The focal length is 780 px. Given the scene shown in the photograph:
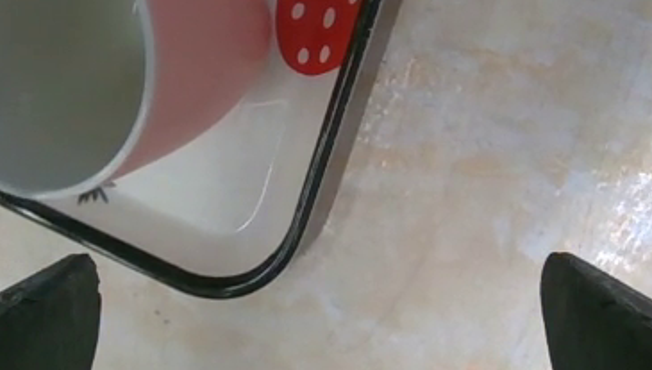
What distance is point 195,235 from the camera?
322mm

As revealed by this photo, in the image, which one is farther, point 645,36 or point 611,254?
point 611,254

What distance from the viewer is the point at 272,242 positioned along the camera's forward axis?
12.01 inches

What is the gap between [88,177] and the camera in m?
0.21

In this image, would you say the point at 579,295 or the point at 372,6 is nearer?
the point at 579,295

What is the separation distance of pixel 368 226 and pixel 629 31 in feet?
0.39

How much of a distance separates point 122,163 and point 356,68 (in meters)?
0.10

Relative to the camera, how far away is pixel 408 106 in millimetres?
284

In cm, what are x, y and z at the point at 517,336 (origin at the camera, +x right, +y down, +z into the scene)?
(7.3, 5.8, 29.4)

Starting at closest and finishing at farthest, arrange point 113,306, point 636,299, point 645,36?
1. point 636,299
2. point 645,36
3. point 113,306

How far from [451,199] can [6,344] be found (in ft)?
0.67

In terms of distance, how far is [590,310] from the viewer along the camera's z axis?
4.79 inches

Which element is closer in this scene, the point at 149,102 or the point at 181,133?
the point at 149,102

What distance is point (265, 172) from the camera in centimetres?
30.5

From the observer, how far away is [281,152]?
30.0 centimetres

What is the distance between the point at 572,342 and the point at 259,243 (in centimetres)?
19.1

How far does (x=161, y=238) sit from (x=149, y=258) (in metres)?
0.01

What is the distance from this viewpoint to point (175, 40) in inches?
8.07

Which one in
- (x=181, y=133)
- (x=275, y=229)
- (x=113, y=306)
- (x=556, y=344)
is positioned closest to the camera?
(x=556, y=344)

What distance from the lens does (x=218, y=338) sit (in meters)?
0.34

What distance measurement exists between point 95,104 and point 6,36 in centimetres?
3.4

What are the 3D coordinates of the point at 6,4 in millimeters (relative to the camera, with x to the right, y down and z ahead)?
(-95, -54, 228)

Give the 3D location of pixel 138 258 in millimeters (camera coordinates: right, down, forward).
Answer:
(-77, 30, 321)
